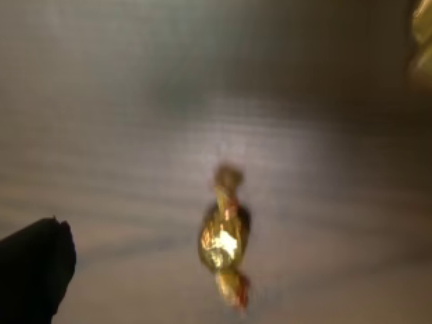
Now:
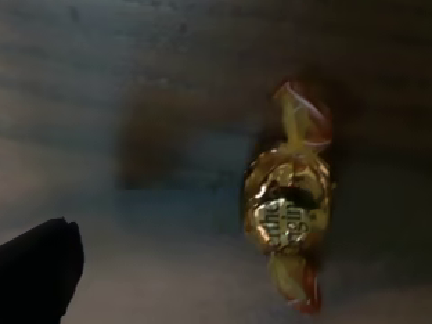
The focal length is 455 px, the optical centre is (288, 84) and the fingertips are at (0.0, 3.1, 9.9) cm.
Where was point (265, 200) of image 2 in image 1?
[209, 244]
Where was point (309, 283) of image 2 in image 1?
[240, 289]
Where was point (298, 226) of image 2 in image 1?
[227, 257]
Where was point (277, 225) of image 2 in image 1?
[216, 257]
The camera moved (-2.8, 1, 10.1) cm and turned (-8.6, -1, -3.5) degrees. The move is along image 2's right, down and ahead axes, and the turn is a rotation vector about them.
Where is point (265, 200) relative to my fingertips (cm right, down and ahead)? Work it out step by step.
Same point in image 1: (209, 244)
Lens distortion: small
With the camera's turn undone = (209, 244) rotated by (8.6, 1, 3.5) degrees = (213, 166)
Disparity in x = 213 - 265 = -52 px
Pixels from centre = 213 - 288 = -75 px
Depth = (focal length * move right - pixels from centre * move ahead) / disparity = (455 * (-2.8) - (-75) * 10.1) / (-52) = (-1274 - (-757.5)) / (-52) = -516.5 / (-52) = 9.9 cm
Right of the camera = (x - centre x) * depth / focal length = (265 - 288) * 9.9 / 455 = -0.5 cm
Down from the camera = (y - centre y) * depth / focal length = (200 - 84) * 9.9 / 455 = 2.5 cm
Offset = (right, down, depth) - fingertips = (-0.5, 2.5, 9.9) - (0.0, 3.1, 9.9) = (-0.5, -0.6, 0.0) cm
Is that point where the fingertips would close? yes
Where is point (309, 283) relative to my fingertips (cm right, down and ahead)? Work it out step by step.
Same point in image 1: (240, 289)
Lens distortion: small
With the camera's turn undone = (240, 289) rotated by (8.6, 1, 3.5) degrees = (241, 208)
Disparity in y = 208 - 283 = -75 px
Pixels from centre = 208 - 84 = 124 px
Depth = (focal length * move down - pixels from centre * move ahead) / disparity = (455 * 1 - 124 * 10.1) / (-75) = (455 - 1252.4) / (-75) = -797.4 / (-75) = 10.6 cm
Right of the camera = (x - centre x) * depth / focal length = (309 - 288) * 10.6 / 455 = 0.5 cm
Down from the camera = (y - centre y) * depth / focal length = (283 - 84) * 10.6 / 455 = 4.6 cm
Offset = (right, down, depth) - fingertips = (0.5, 4.6, 10.6) - (0.0, 3.1, 9.9) = (0.5, 1.5, 0.7) cm
Is that point where the fingertips would close? maybe
